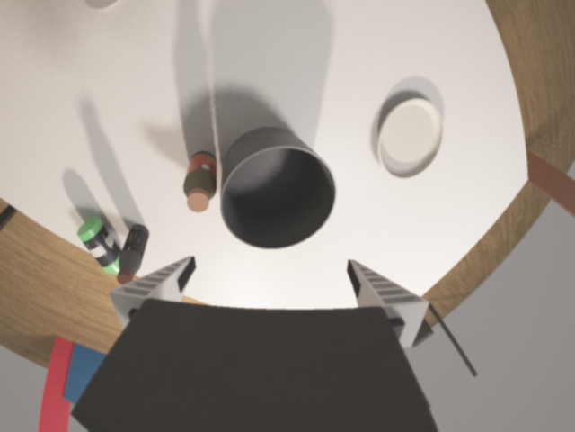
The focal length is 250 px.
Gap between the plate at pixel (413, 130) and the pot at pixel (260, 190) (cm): 14
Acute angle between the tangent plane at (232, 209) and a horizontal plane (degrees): 88
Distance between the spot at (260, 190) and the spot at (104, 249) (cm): 33
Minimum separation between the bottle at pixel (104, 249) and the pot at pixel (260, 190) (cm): 26
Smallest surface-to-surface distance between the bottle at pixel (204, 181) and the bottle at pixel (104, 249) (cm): 21
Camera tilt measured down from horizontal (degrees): 53
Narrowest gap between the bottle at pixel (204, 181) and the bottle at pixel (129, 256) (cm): 16
